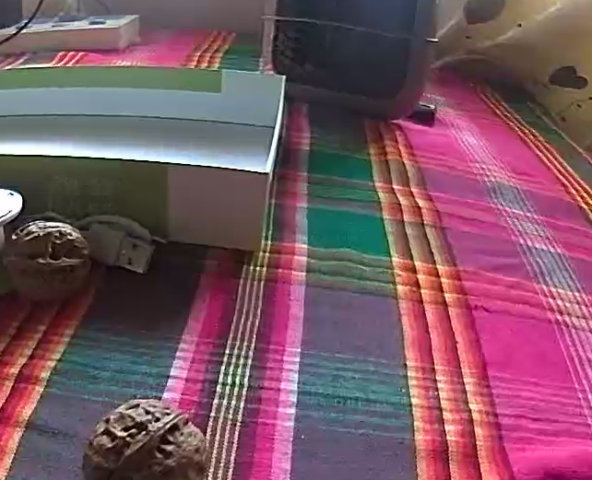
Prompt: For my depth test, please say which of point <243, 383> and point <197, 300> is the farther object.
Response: Point <197, 300>, by depth.

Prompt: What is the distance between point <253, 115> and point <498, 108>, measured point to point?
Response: Somewhere around 29.0 cm.

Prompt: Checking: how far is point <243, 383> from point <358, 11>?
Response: Approximately 28.4 cm.

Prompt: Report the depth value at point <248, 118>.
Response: Roughly 34.5 cm.

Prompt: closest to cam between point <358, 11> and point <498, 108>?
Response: Point <358, 11> is in front.

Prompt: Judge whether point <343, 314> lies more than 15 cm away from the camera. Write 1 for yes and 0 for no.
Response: 1

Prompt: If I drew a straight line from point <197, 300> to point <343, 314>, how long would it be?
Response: They're about 5.2 cm apart.

